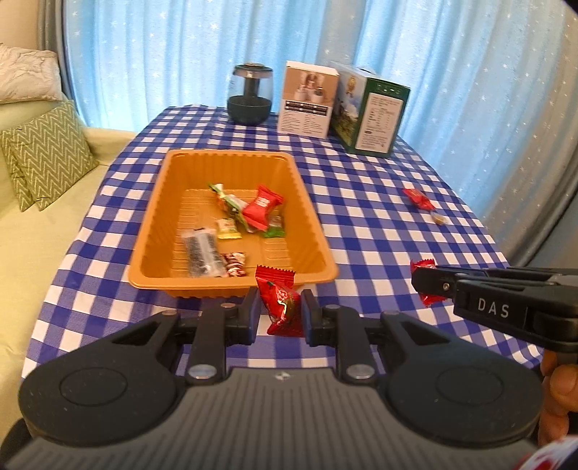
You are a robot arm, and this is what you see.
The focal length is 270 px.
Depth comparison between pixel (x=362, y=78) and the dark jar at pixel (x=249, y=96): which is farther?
the dark jar at pixel (x=249, y=96)

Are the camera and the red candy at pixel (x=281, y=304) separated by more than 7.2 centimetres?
yes

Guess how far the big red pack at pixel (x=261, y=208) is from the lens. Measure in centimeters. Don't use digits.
thirty-eight centimetres

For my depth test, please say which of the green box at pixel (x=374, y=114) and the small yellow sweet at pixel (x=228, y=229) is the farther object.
the green box

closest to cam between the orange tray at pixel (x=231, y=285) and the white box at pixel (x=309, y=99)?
the orange tray

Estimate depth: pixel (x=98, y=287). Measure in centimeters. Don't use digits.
twenty-eight centimetres

